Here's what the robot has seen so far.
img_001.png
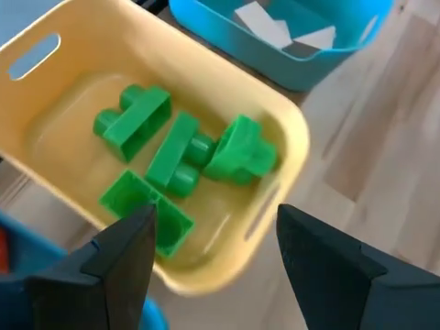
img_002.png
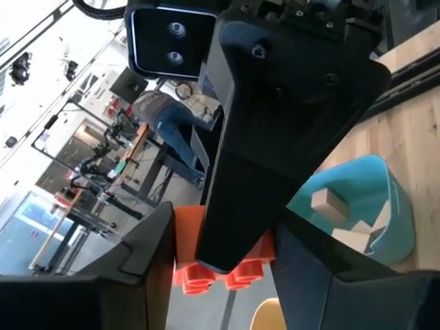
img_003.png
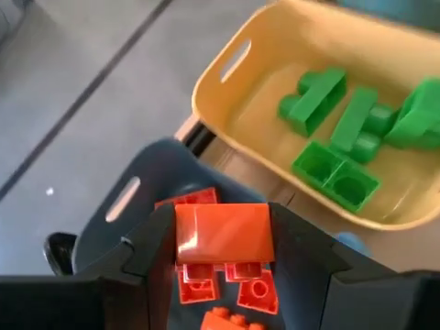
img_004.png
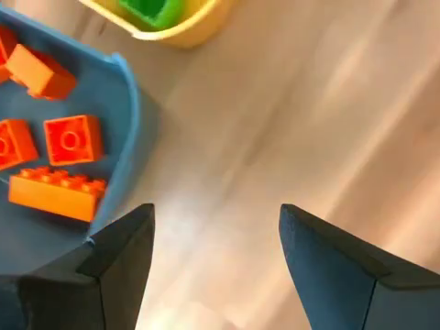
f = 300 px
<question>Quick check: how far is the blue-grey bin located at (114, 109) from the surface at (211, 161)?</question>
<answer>About 8.2 centimetres</answer>
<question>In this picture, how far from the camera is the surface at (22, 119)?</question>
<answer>About 21.5 centimetres</answer>
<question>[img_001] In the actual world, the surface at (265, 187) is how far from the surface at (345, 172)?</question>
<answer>About 10.7 centimetres</answer>
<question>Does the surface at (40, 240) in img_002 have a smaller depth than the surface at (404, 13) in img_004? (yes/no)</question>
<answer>No</answer>
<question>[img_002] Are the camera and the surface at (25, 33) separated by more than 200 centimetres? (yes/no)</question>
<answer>Yes</answer>
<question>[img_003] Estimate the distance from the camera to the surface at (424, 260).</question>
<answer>About 24.6 centimetres</answer>
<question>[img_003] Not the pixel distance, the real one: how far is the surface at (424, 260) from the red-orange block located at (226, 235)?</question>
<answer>About 22.7 centimetres</answer>
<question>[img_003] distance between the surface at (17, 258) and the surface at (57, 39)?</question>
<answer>About 149.3 centimetres</answer>
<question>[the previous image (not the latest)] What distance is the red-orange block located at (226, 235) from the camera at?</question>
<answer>About 9.3 centimetres</answer>
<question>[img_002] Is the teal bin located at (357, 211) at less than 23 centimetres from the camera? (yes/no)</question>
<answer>No</answer>
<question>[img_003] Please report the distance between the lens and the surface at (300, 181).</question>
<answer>About 26.9 centimetres</answer>
